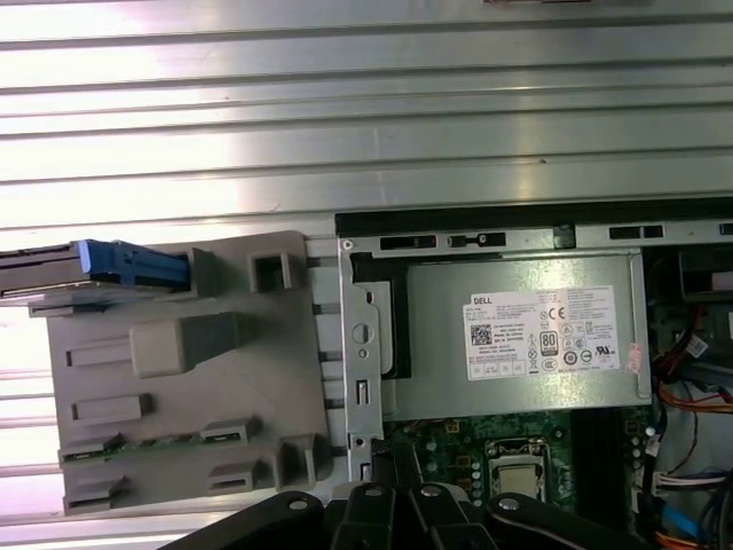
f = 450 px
Q1. What is the depth value of the spot at pixel (141,183) in cm? Format: JSON
A1. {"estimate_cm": 38.3}

Q2. how far is it the spot at pixel (427,169) to the spot at pixel (567,232)
I need it in cm. Format: JSON
A2. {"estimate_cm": 19.1}

Q3. What's the distance from my viewpoint to the spot at pixel (231,301) in cm? Format: JSON
A3. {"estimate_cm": 37.4}

Q4. Which has the larger distance to the camera, the spot at pixel (685,227) or the spot at pixel (676,424)? Format: JSON
A4. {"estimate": "spot at pixel (676,424)"}

Q5. Estimate the camera's range to the spot at pixel (567,232). I need it in cm. Format: JSON
A5. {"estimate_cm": 21.8}

Q6. Please tell me the depth of the spot at pixel (427,169) as seen from the camera. I need it in cm. Format: JSON
A6. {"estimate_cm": 38.9}

